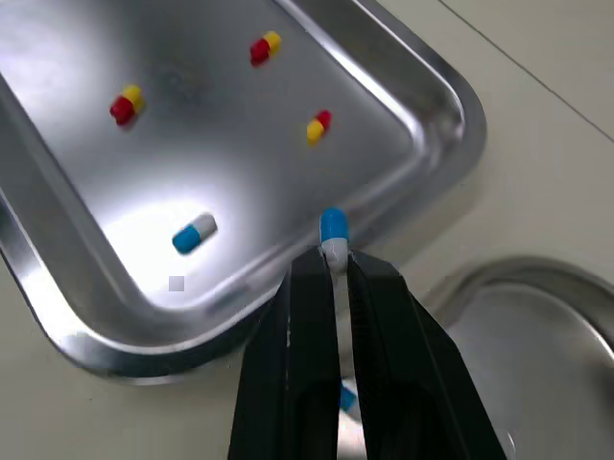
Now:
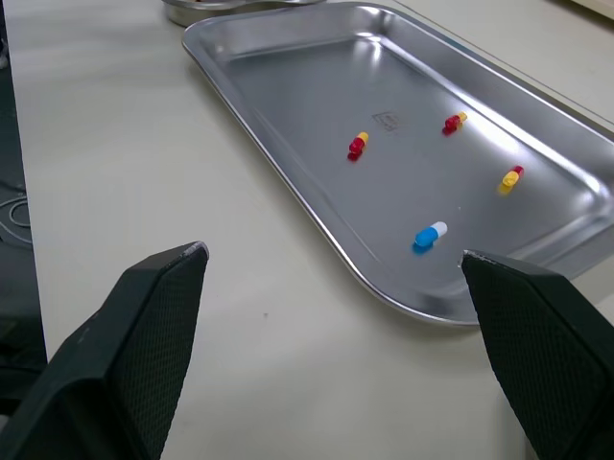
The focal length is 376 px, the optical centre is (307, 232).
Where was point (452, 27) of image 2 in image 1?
out of view
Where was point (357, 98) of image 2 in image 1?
[142, 22]
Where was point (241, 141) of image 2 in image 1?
out of view
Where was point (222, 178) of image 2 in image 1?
out of view
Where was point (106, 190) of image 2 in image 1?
out of view
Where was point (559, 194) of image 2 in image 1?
[372, 139]
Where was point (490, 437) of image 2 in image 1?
out of view
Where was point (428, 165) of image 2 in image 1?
[219, 120]
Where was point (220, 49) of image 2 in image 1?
out of view
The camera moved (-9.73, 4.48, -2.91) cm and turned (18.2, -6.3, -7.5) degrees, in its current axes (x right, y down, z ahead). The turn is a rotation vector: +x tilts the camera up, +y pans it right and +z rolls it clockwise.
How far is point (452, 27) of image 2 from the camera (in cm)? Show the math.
In image 1: out of view, so can't triangulate
Depth by eye ~ 39.6 cm
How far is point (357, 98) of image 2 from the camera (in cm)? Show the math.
In image 1: (142, 22)
Lens distortion: small
Corrected for the turn = (142, 22) rotated by (-18.2, 6.3, 7.5) degrees = (222, 150)
Disparity in x = 222 - 357 = -135 px
Pixels from centre = 222 - 307 = -85 px
Depth = (focal length * move right - pixels from centre * move ahead) / disparity = (376 * (-9.73) - (-85) * (-2.91)) / (-135) = (-3658.48 - 247.35) / (-135) = -3905.83 / (-135) = 28.9 cm
